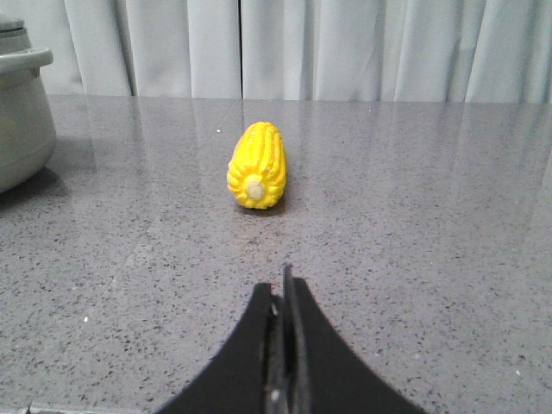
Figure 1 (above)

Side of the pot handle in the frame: left.
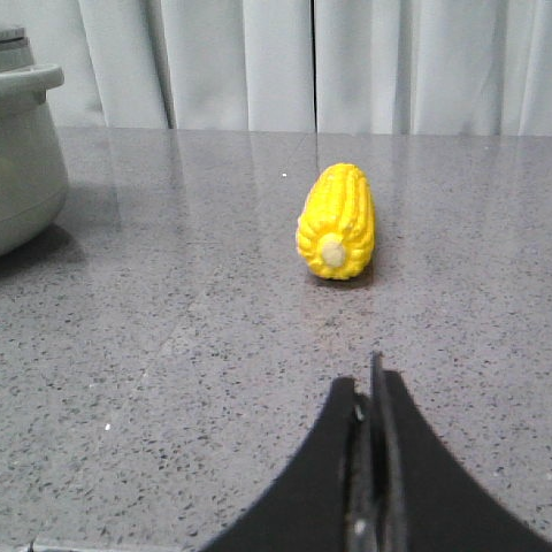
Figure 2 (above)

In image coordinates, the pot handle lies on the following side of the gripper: left.
